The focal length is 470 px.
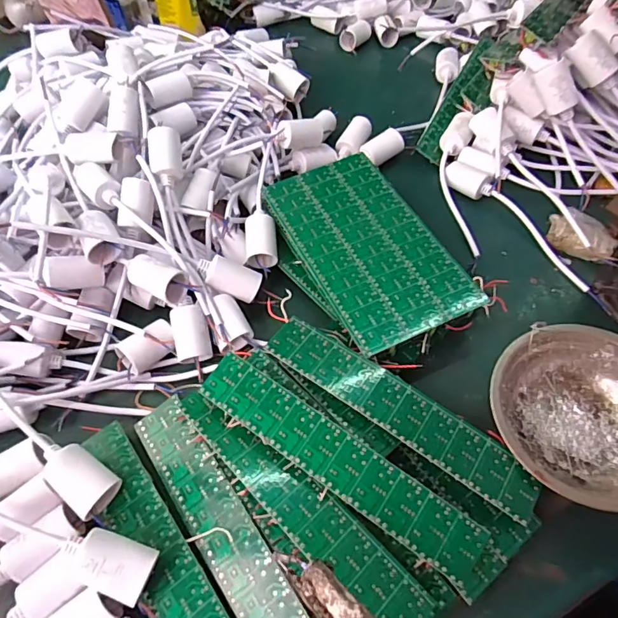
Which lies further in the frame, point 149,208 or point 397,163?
point 397,163

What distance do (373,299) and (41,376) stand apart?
0.902 feet

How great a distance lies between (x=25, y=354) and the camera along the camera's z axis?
1.202ft

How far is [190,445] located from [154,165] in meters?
0.242

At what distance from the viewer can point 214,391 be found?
0.326 metres

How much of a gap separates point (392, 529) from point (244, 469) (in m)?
0.102

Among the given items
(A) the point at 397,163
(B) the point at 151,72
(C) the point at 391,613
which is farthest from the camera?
(A) the point at 397,163

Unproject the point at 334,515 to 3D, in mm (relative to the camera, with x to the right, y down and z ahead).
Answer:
(16, 131, 297)

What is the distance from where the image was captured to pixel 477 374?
380 mm

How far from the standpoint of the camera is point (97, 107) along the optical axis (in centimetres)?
45.4

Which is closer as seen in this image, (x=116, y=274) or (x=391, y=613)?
(x=391, y=613)

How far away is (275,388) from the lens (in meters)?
0.324

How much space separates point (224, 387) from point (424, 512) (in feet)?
0.502

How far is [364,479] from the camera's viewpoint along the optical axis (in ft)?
0.979

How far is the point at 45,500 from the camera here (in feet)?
1.007

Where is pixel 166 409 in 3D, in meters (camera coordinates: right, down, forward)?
(-0.108, 0.076, 0.354)

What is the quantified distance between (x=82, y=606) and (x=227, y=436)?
0.126 m

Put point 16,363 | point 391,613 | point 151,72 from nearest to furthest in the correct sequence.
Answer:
point 391,613, point 16,363, point 151,72

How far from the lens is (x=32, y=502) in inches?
12.05

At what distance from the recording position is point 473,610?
292mm

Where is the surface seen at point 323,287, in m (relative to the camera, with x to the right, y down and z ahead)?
(0.012, -0.017, 0.383)

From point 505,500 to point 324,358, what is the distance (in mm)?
149

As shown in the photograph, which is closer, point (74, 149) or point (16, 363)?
point (16, 363)
